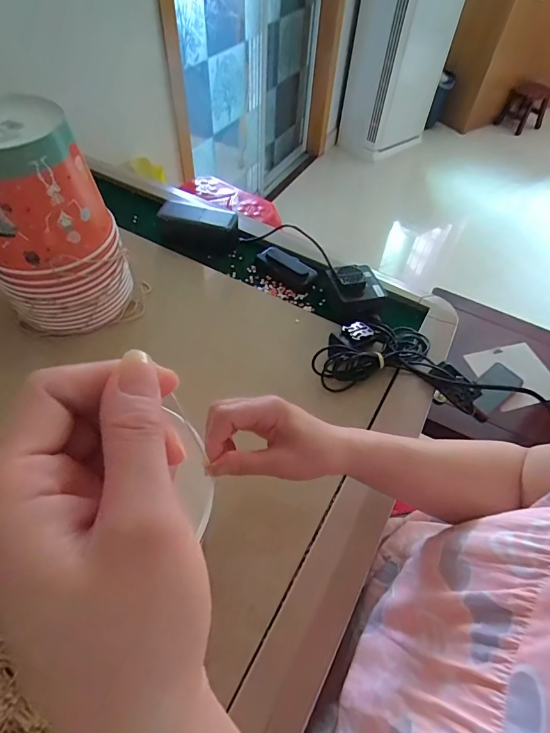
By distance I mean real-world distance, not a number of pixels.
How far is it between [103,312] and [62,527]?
19.99 inches

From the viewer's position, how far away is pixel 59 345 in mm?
542

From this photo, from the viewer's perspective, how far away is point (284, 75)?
208.6cm

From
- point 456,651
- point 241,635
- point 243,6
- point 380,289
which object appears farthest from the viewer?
point 243,6

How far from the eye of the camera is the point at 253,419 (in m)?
0.30

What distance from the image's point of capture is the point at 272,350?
0.60 metres

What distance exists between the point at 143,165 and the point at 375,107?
1.86 metres

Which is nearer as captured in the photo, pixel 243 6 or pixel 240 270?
pixel 240 270

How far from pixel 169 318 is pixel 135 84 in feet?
3.90

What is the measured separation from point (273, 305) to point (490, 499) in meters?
0.38

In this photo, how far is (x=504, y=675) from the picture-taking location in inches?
9.25

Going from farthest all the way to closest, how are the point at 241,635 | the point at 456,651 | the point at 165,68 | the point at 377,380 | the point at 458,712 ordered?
the point at 165,68 > the point at 377,380 > the point at 241,635 > the point at 456,651 > the point at 458,712

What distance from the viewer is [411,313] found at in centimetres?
61.9

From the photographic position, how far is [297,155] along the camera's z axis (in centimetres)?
261.0

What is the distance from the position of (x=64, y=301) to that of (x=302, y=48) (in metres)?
2.46

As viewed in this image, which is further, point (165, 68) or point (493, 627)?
point (165, 68)

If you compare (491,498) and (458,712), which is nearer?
(458,712)

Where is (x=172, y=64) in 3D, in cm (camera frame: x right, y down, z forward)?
(-31.7, -93.8, 124.6)

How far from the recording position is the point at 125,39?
123.8cm

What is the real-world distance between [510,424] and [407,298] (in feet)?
1.61

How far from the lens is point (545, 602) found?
0.24 meters

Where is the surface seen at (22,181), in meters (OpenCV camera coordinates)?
(-0.258, -0.189, 0.410)

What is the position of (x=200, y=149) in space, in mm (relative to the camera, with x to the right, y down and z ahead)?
(-320, -931, 1725)
